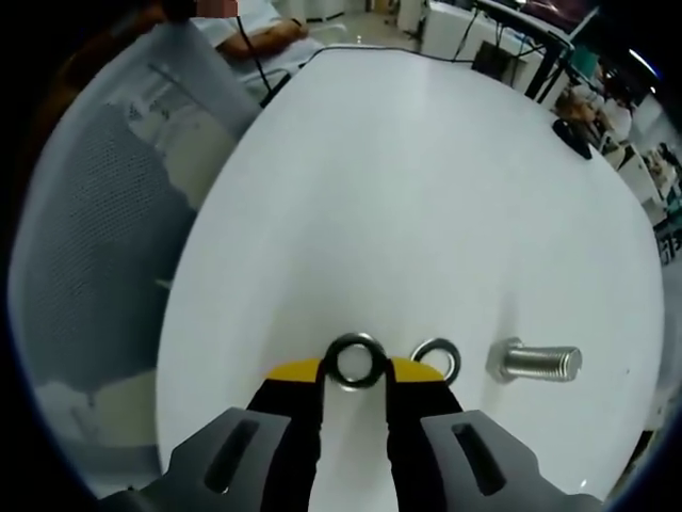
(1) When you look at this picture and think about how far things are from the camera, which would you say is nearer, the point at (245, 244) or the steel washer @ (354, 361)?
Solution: the steel washer @ (354, 361)
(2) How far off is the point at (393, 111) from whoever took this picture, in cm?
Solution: roughly 19.2 cm
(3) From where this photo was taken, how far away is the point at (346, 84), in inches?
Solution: roughly 8.3 in
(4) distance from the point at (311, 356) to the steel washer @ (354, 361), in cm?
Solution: roughly 2.6 cm
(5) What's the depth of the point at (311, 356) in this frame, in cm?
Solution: roughly 12.7 cm
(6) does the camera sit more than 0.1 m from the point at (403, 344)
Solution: yes
